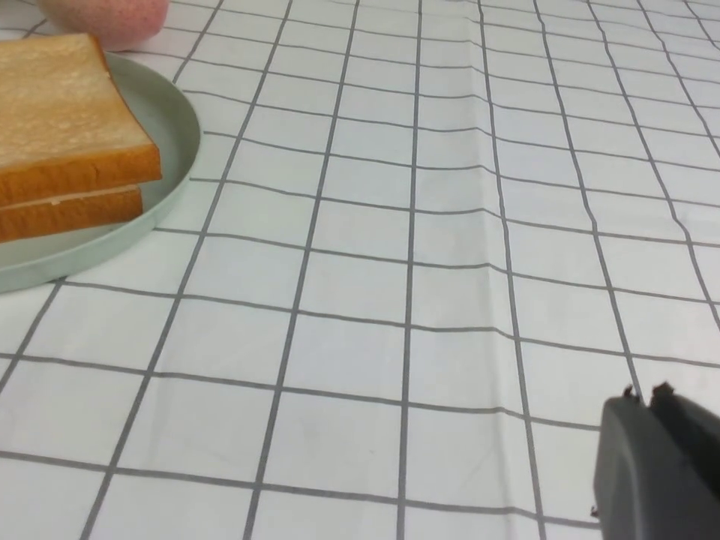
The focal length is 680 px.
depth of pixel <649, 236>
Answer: Estimated at 33.5 centimeters.
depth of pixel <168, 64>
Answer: Estimated at 41.4 centimeters.
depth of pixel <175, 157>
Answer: Estimated at 33.7 centimeters.
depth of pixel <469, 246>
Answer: Estimated at 31.7 centimeters.
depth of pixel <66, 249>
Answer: Estimated at 28.7 centimeters.
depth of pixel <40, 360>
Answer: Estimated at 24.9 centimeters.
